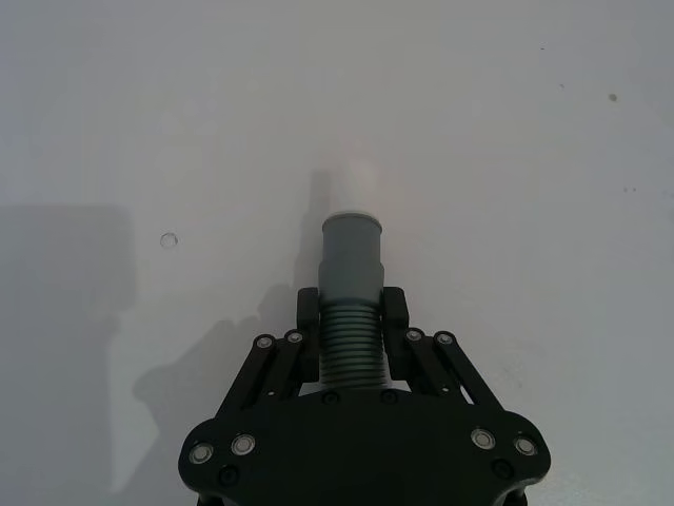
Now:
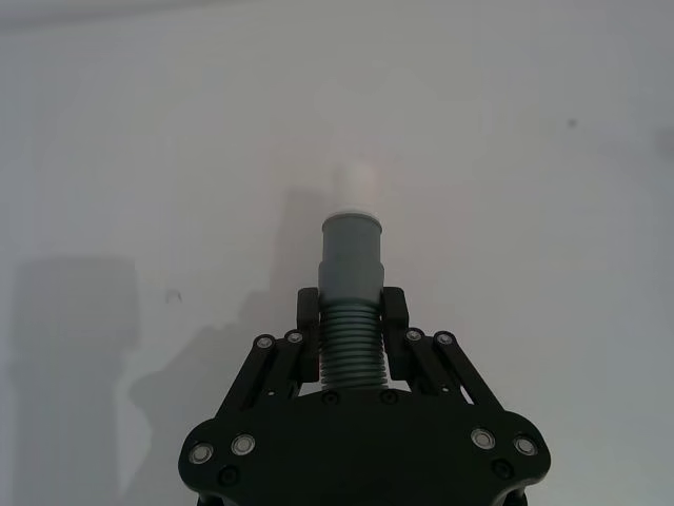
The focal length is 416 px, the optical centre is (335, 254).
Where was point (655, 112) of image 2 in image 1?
out of view
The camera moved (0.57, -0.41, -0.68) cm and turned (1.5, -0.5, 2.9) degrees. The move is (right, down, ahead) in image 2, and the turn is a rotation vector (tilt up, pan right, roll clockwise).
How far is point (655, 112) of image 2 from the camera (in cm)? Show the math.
Match in image 1: out of view, so can't triangulate
Depth by eye ≈ 26.8 cm
